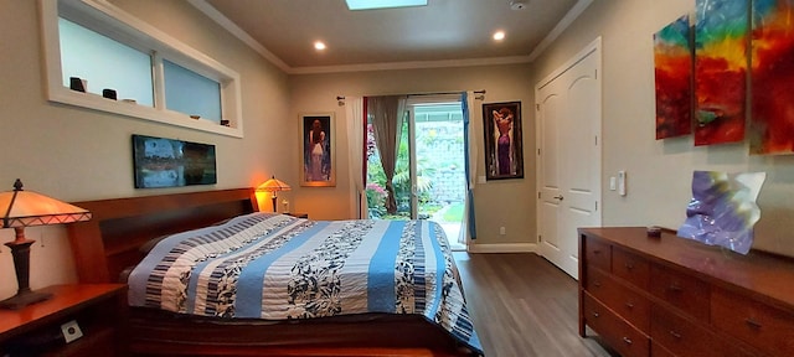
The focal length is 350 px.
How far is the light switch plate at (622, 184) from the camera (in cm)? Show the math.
Endpoints: (622, 170), (622, 196)
Physical size ≈ 20.4 cm
Apparent size = 196 - 170 = 26 px
Distance from the camera = focal length × physical size / apparent size = 350 × 20.4 / 26 = 274.6 cm
